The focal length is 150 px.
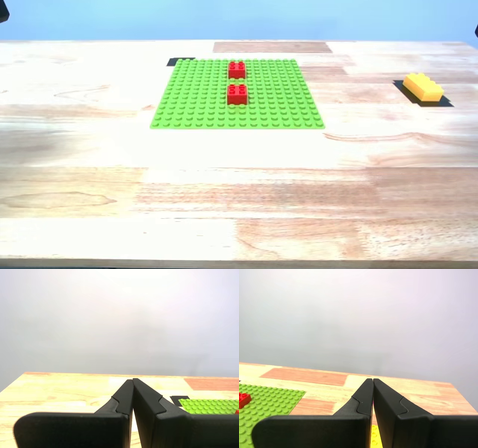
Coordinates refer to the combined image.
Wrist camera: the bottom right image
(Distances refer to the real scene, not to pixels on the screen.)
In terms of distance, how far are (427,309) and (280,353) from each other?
104.0 centimetres

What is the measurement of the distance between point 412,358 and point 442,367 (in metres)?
0.21

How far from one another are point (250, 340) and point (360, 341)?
80.6cm

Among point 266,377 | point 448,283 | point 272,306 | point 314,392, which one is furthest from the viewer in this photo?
point 272,306

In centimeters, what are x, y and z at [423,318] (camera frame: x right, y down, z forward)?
(38.1, -24.5, 89.7)

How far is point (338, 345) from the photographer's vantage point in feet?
3.33

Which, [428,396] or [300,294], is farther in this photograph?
[300,294]

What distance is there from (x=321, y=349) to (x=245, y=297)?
1.945ft

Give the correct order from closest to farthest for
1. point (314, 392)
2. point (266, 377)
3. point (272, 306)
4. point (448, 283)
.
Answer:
point (314, 392)
point (266, 377)
point (448, 283)
point (272, 306)

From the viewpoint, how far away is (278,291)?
927 millimetres

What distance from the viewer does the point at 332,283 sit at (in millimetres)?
881

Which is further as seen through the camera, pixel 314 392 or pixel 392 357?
pixel 392 357

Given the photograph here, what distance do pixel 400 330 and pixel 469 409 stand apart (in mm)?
636

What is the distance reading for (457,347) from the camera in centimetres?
93.3

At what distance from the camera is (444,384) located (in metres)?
0.51

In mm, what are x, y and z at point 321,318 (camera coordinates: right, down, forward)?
(-257, -262, 961)

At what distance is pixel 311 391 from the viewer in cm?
42.7

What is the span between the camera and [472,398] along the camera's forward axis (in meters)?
1.05

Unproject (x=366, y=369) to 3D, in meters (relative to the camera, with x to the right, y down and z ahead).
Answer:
(0.042, 0.082, 1.058)

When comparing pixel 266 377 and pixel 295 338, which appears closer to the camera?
pixel 266 377

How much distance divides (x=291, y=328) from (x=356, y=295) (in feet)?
1.62

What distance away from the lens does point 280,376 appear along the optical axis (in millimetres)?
494

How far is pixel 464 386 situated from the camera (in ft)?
3.35
